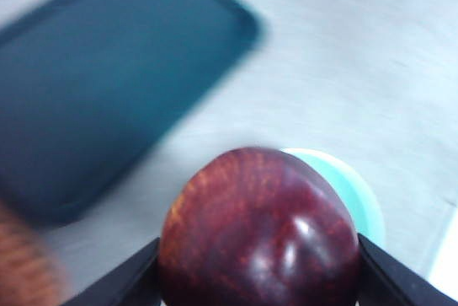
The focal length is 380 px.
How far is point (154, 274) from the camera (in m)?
0.107
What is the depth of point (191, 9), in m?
0.378
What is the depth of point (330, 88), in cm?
39.4
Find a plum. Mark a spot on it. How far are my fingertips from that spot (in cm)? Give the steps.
Where the fingertips would meet: at (263, 246), depth ≈ 12.3 cm
Plum: at (260, 247), depth ≈ 9.6 cm
Ahead = object depth − fingertip depth = 9.6 − 12.3 = -2.7 cm
Right of the fingertips ≈ -0.1 cm
Down from the fingertips ≈ -0.6 cm
Distance = √(ahead² + right² + down²) = √((-2.7)² + (-0.1)² + (-0.6)²) = 2.8 cm
